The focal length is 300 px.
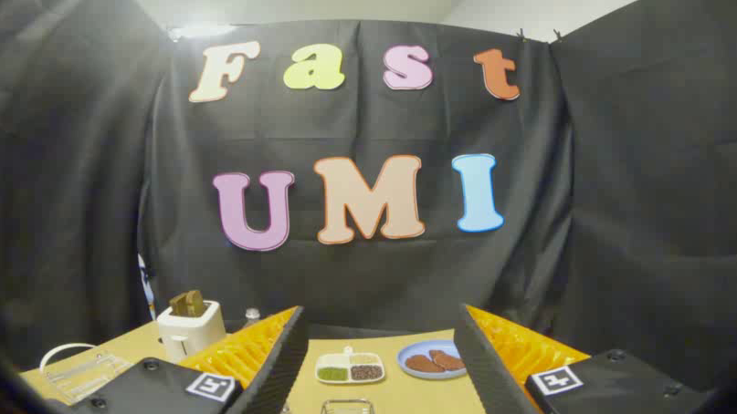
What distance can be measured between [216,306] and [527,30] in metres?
2.09

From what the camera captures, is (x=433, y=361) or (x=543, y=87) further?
(x=543, y=87)

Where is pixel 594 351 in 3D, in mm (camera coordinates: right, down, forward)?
(788, 610, 698)

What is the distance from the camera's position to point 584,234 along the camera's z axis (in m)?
0.89

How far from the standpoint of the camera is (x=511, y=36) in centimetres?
111.0

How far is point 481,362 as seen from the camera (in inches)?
3.99

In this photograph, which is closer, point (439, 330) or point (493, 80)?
point (439, 330)

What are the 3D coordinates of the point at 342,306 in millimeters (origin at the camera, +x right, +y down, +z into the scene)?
(-85, 375, 924)

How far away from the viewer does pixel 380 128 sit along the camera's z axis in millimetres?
1015

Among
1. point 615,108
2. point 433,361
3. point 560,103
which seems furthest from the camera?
point 560,103

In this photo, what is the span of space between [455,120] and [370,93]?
0.34m

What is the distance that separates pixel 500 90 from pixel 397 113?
1.542 feet

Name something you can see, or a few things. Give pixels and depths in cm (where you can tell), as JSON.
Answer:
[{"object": "white divided dish", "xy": [350, 369], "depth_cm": 59.9}, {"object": "blue plate", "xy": [434, 359], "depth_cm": 61.2}, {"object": "white toaster", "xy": [192, 326], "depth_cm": 50.3}, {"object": "clear rack-like stand", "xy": [81, 373]}]

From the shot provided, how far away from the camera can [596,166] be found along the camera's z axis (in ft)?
2.83

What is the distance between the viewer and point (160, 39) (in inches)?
36.00

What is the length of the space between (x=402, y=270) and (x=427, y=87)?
776mm

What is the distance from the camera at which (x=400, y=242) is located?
95.3cm

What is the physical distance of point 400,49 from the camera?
1.07 meters
